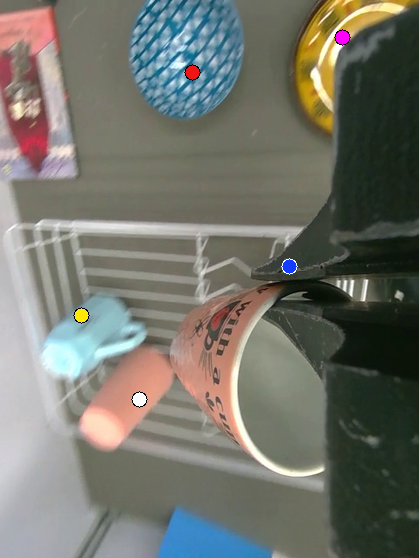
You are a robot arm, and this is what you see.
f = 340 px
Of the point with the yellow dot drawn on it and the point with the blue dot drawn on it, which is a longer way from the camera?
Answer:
The point with the yellow dot drawn on it
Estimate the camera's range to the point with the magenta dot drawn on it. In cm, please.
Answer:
Around 33.2 centimetres
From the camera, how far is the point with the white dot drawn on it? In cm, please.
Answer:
Around 45.4 centimetres
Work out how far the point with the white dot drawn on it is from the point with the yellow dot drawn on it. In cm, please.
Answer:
Around 13.6 centimetres
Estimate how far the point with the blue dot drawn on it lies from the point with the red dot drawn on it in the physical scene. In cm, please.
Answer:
Around 36.4 centimetres
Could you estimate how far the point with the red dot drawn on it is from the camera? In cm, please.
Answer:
Around 38.0 centimetres
